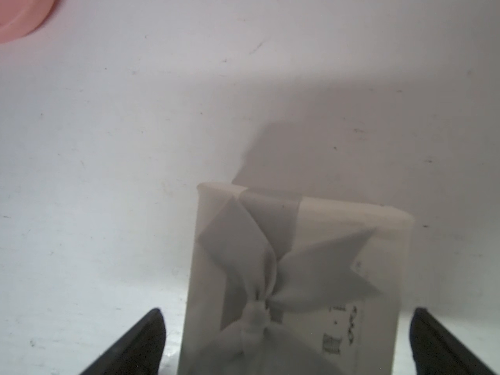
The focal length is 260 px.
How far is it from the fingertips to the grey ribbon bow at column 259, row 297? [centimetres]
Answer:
around 2.0 centimetres
